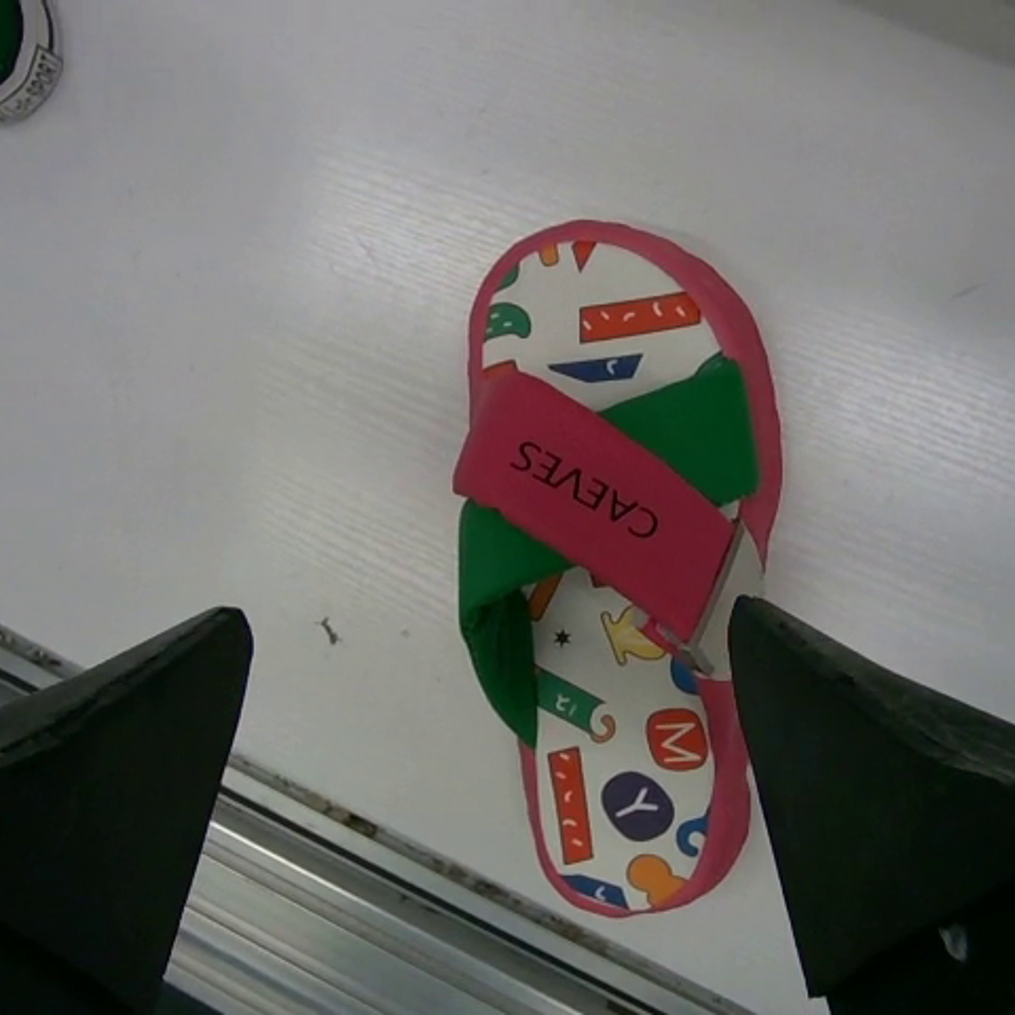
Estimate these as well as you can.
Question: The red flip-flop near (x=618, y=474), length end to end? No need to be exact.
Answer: 24 centimeters

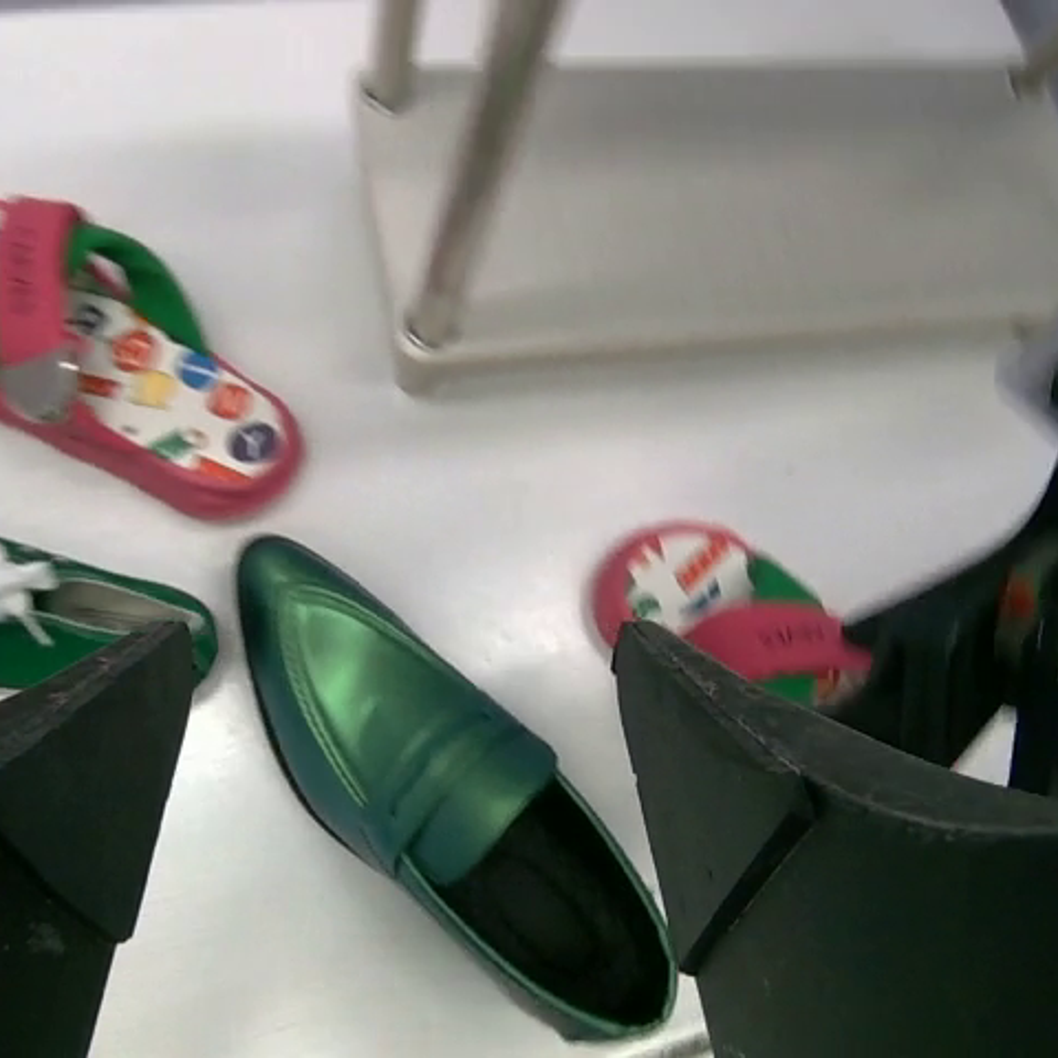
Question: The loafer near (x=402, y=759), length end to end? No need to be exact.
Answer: 27 centimeters

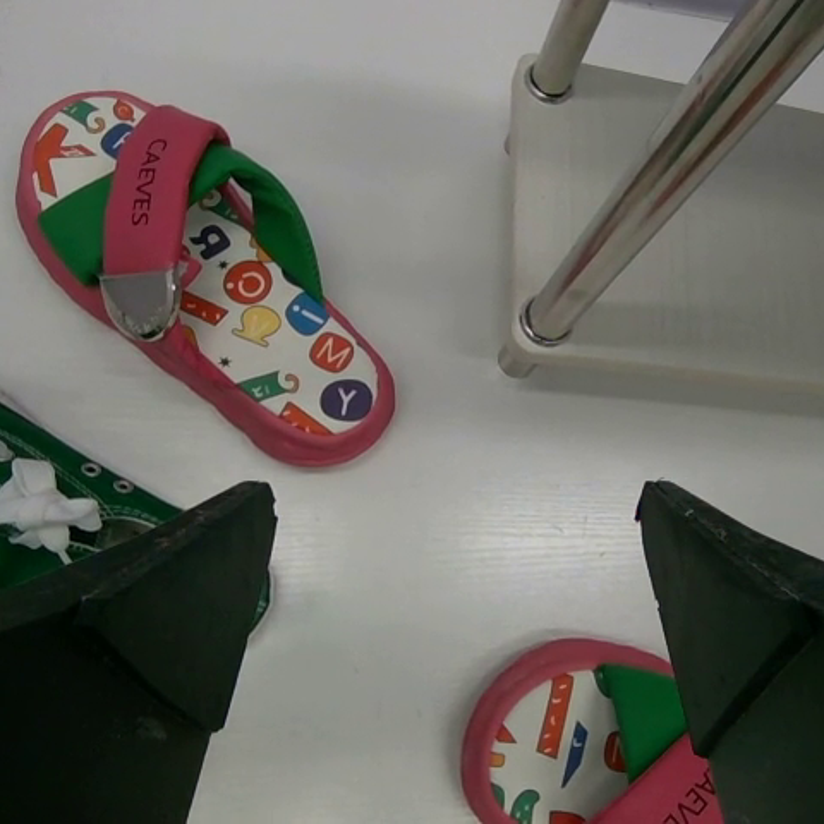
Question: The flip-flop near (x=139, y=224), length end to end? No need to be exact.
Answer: 25 centimeters

